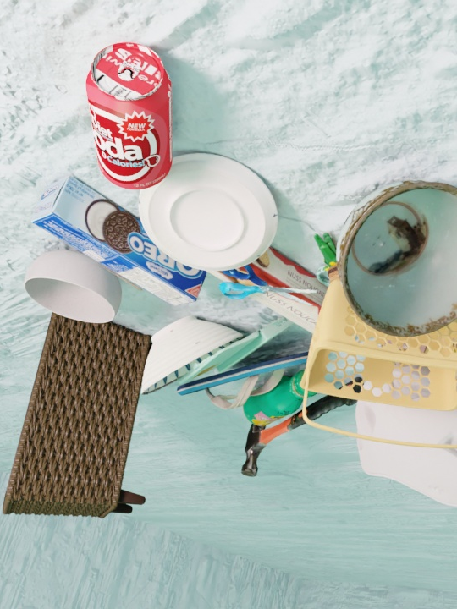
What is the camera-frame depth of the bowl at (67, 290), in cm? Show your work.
Edge pixels: (30, 264), (118, 308)
Physical size parallel to the image plane: about 13.8 cm
Size in pixels = sqrt((118 - 30)^2 + (308 - 264)^2) = 98 px
Focal length: about 780 px
Depth = focal length * physical size / size in pixels = 780 * 13.8 / 98 = 109.8 cm
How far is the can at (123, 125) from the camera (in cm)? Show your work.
Edge pixels: (127, 42), (131, 189)
Physical size parallel to the image plane: about 13.9 cm
Size in pixels = sqrt((131 - 127)^2 + (189 - 42)^2) = 147 px
Depth = focal length * physical size / size in pixels = 780 * 13.9 / 147 = 73.8 cm
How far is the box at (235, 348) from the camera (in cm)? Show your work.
Edge pixels: (181, 382), (286, 319)
Physical size parallel to the image plane: about 17.9 cm
Size in pixels = sqrt((286 - 181)^2 + (382 - 319)^2) = 122 px
Depth = focal length * physical size / size in pixels = 780 * 17.9 / 122 = 114.4 cm
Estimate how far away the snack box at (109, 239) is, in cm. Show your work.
Edge pixels: (44, 193), (200, 290)
Physical size parallel to the image plane: about 23.1 cm
Size in pixels = sqrt((200 - 44)^2 + (290 - 193)^2) = 184 px
Depth = focal length * physical size / size in pixels = 780 * 23.1 / 184 = 97.9 cm
